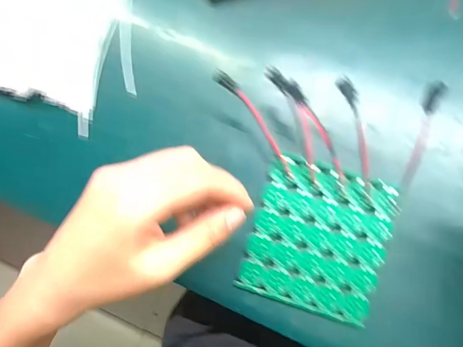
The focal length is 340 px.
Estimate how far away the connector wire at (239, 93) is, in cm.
26.9
